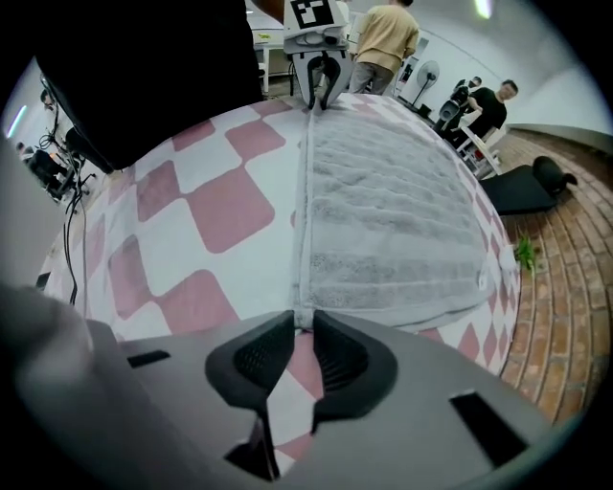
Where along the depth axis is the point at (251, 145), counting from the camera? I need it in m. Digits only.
0.157

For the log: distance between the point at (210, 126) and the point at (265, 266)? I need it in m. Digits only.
0.241

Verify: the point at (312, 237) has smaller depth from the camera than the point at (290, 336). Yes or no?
No

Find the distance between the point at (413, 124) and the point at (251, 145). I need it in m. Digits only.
0.434

